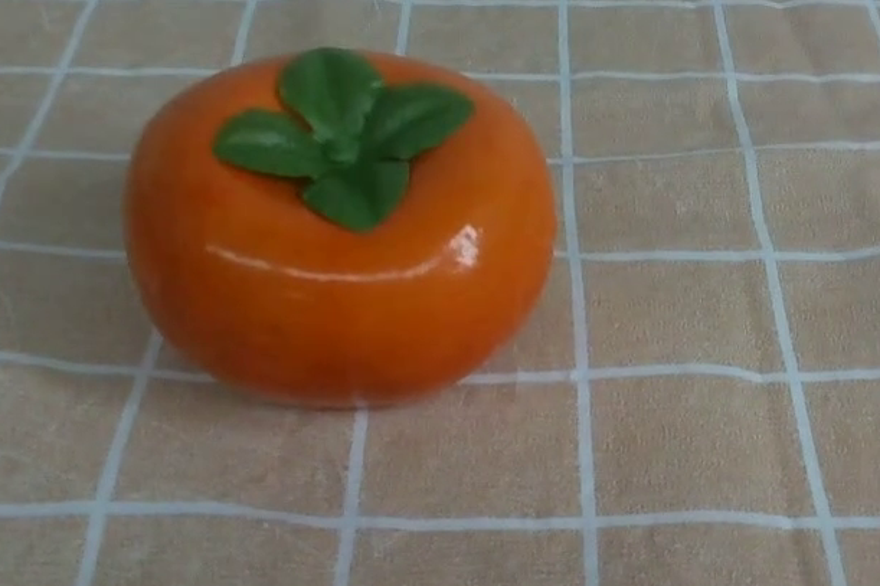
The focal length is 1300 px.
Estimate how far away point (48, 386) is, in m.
0.29
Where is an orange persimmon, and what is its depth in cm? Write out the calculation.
Position in the image: (337, 231)
Edges: (126, 239), (555, 215)
Apparent span = √((555 - 126)² + (239 - 215)²) = 430 px
Physical span ≈ 8.7 cm
Distance from the camera = focal length × physical span / apparent span = 1300 × 8.7 / 430 = 26.3 cm
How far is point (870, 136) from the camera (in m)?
0.36
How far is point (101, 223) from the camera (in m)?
0.33
